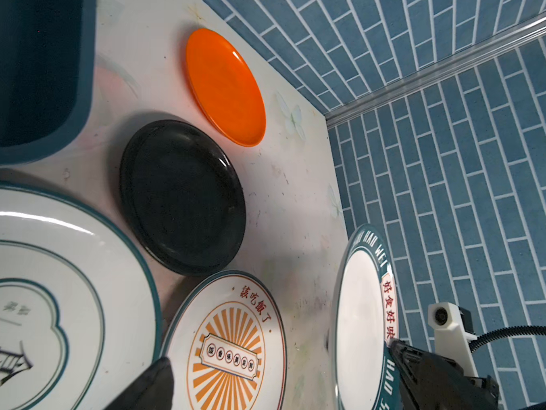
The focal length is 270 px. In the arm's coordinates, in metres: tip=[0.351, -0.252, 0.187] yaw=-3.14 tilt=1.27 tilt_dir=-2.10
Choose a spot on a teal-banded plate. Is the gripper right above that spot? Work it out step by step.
Teal-banded plate: at (40, 309)
Going straight down, the gripper lands at: (58, 371)
Gap right in the picture: about -0.021 m
Gap up in the picture: about 0.032 m
Picture right, in the arm's axes = (cos(yaw), sin(yaw)) = (cos(-3.14), sin(-3.14)) = (-1.000, -0.002)
Picture up, in the arm's axes = (-sin(yaw), cos(yaw)) = (0.002, -1.000)
Move = gap right * picture right + gap up * picture up = -0.021 * (-1.000, -0.002) + 0.032 * (0.002, -1.000) = (0.021, -0.032) m
Goal = tip + move = (0.351, -0.252) + (0.021, -0.032) = (0.372, -0.284) m
Length of the move = sqrt(0.021^2 + (-0.032)^2) = 0.038 m
Lined up (within 0.02 m)? 0.038 >= 0.02, so no
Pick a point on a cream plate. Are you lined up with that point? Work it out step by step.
Cream plate: at (223, 346)
Going straight down, the gripper lands at: (58, 371)
Gap right in the picture: about 0.141 m
Gap up in the picture: about 0.021 m
Picture right, in the arm's axes = (cos(yaw), sin(yaw)) = (cos(-3.14), sin(-3.14)) = (-1.000, -0.002)
Picture up, in the arm's axes = (-sin(yaw), cos(yaw)) = (0.002, -1.000)
Move = gap right * picture right + gap up * picture up = 0.141 * (-1.000, -0.002) + 0.021 * (0.002, -1.000) = (-0.141, -0.021) m
Goal = tip + move = (0.351, -0.252) + (-0.141, -0.021) = (0.210, -0.273) m
Length of the move = sqrt((-0.141)^2 + (-0.021)^2) = 0.143 m
Lined up (within 0.02 m)? 0.143 >= 0.02, so no
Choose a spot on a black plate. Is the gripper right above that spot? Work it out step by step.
Black plate: at (180, 186)
Going straight down, the gripper lands at: (58, 371)
Gap right in the picture: about 0.050 m
Gap up in the picture: about 0.155 m
Picture right, in the arm's axes = (cos(yaw), sin(yaw)) = (cos(-3.14), sin(-3.14)) = (-1.000, -0.002)
Picture up, in the arm's axes = (-sin(yaw), cos(yaw)) = (0.002, -1.000)
Move = gap right * picture right + gap up * picture up = 0.050 * (-1.000, -0.002) + 0.155 * (0.002, -1.000) = (-0.050, -0.155) m
Goal = tip + move = (0.351, -0.252) + (-0.050, -0.155) = (0.301, -0.407) m
Length of the move = sqrt((-0.050)^2 + (-0.155)^2) = 0.163 m
Lined up (within 0.02 m)? 0.163 >= 0.02, so no
